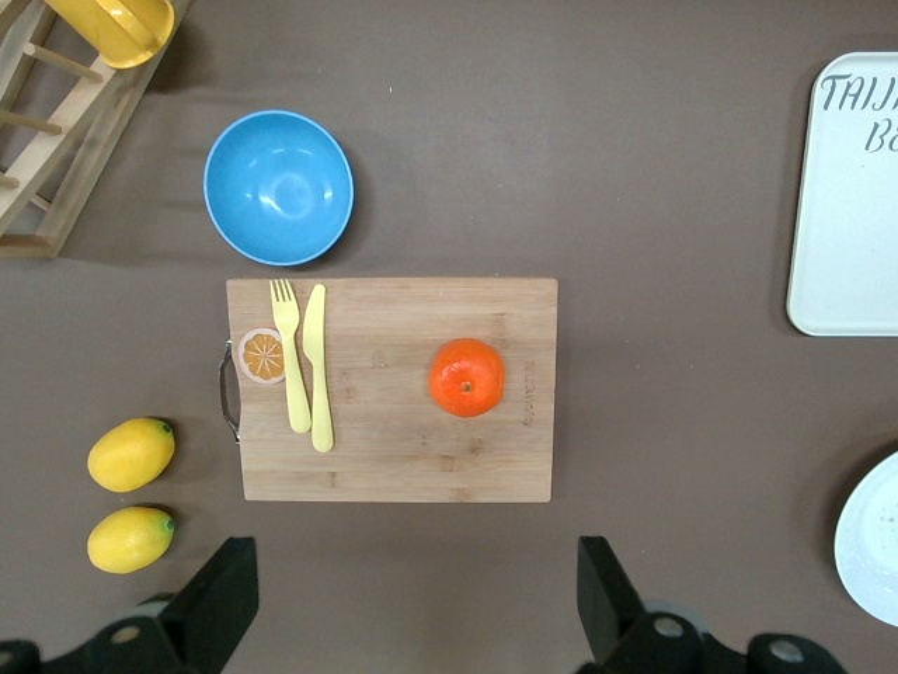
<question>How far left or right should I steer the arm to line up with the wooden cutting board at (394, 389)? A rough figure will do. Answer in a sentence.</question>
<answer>The lateral shift required before the jaws line up with the wooden cutting board at (394, 389) is 0.05 m to the left.</answer>
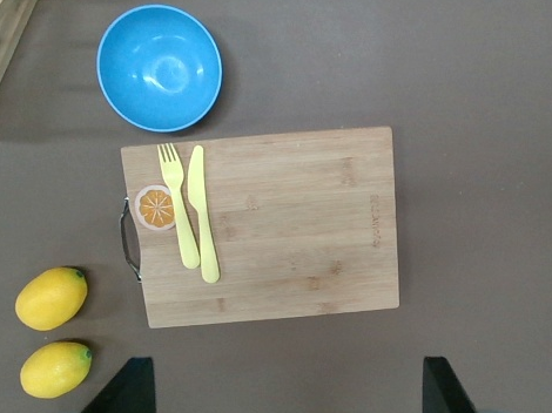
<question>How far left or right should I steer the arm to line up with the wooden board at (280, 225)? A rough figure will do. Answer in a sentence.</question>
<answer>The lateral shift required before the jaws line up with the wooden board at (280, 225) is 0.04 m to the left.</answer>
